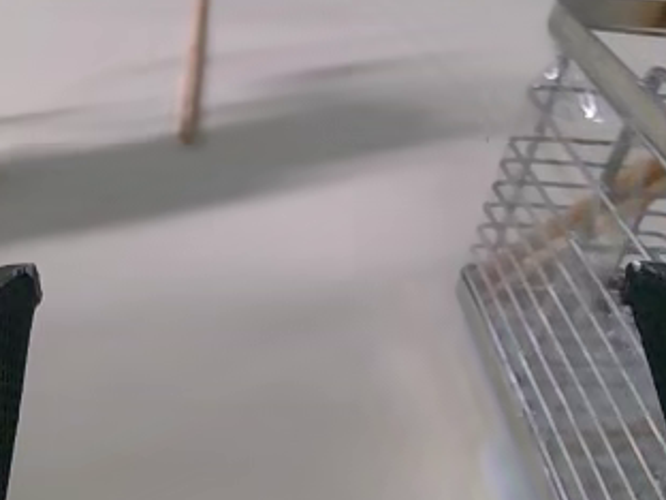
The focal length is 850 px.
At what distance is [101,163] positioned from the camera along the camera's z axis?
40.9 centimetres

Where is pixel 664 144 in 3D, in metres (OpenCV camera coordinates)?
(0.092, -0.030, 0.251)

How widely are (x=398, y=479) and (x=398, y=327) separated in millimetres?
79

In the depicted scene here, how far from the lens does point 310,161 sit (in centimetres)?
45.0

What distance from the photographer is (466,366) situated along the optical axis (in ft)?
1.149

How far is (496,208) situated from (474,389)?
0.071 meters

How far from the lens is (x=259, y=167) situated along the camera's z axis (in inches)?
17.18

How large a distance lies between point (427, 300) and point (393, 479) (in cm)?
10.2

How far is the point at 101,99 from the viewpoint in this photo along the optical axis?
1.498ft

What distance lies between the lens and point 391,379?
1.104 ft

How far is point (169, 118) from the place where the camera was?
456 mm

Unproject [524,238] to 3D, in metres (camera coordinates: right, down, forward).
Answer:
(0.068, -0.004, 0.321)

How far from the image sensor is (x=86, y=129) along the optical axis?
0.430 meters

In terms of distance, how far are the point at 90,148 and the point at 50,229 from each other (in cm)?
6.9

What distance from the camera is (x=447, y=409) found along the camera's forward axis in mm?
330

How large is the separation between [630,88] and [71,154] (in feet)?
0.859

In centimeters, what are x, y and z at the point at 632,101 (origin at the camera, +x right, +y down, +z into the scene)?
(8.7, -4.4, 26.2)
